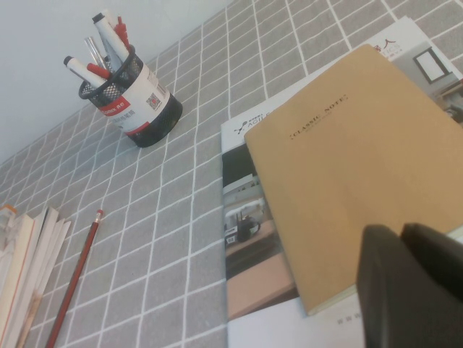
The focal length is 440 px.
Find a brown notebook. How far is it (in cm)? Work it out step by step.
Pixel: (340, 159)
Opposite edges: (272, 215), (447, 115)
Span in pixels = √((447 - 272)² + (215 - 115)²) = 202 px
True span ≈ 13.8 cm
Distance from the camera = focal length · true span / span in pixels = 440 · 13.8 / 202 = 30.1 cm
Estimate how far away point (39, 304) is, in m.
0.480
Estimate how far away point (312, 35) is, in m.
0.496
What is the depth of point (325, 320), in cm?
26.3
